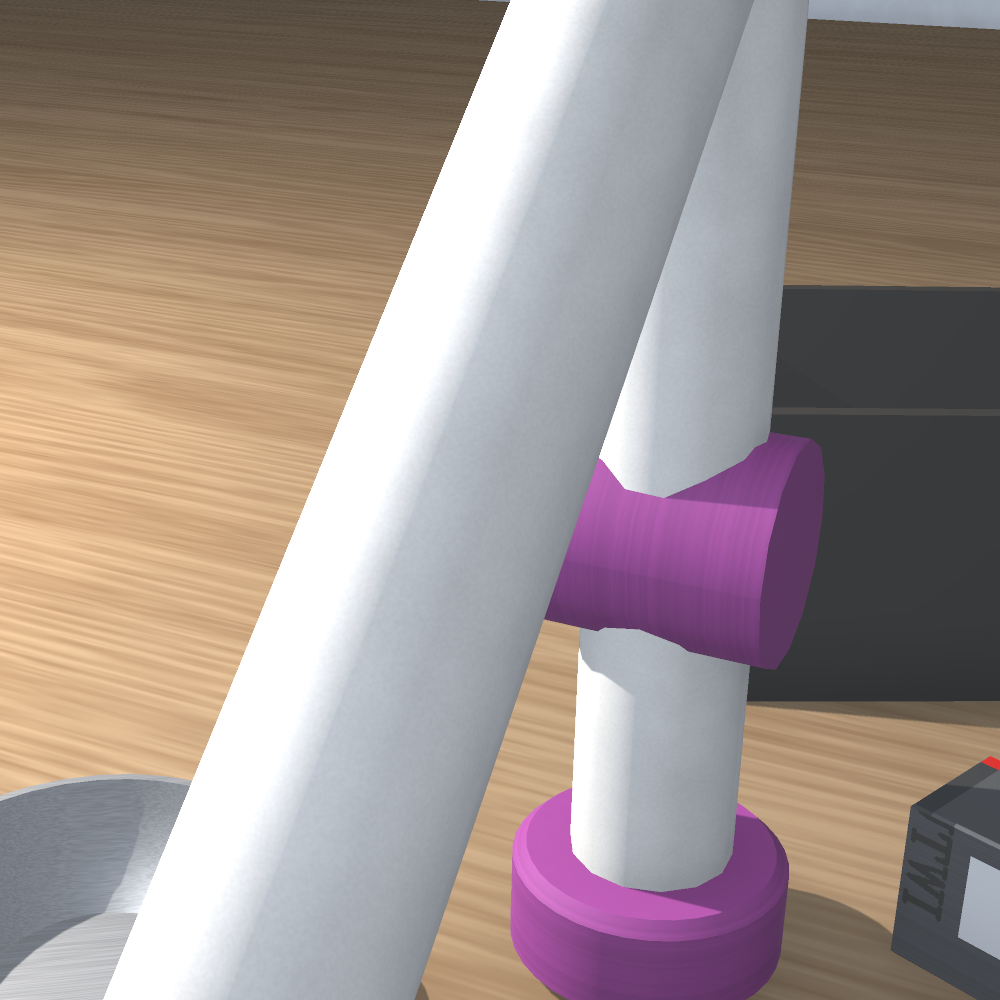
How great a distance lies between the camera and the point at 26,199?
5.006 feet

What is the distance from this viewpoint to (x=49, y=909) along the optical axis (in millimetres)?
471

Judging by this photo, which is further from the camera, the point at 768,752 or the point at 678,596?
the point at 768,752

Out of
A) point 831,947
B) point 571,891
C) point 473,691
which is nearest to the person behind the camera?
point 473,691

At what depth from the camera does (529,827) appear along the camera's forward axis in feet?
1.534

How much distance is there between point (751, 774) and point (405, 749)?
1.105 feet

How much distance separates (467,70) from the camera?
266.4 cm

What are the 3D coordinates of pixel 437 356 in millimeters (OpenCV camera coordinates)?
(-11, -25, 275)

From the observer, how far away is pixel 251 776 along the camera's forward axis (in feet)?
0.817

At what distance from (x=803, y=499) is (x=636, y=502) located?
0.155 feet

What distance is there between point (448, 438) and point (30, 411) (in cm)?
71.4

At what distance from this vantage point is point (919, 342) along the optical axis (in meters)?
0.765

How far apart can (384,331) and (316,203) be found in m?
1.291

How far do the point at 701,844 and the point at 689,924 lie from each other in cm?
2.3

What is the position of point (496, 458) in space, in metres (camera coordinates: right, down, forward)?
(-0.001, -0.007, 0.268)

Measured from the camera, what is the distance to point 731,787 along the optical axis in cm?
44.0

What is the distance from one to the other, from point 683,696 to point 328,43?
282.3cm

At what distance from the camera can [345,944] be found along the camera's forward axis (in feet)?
0.791

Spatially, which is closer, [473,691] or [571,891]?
[473,691]

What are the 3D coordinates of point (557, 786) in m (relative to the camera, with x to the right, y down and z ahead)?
(0.021, 0.102, 0.554)

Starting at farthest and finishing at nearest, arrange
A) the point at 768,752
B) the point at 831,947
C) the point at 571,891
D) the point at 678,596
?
the point at 768,752 → the point at 831,947 → the point at 571,891 → the point at 678,596

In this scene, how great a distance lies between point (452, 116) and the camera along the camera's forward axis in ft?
7.007
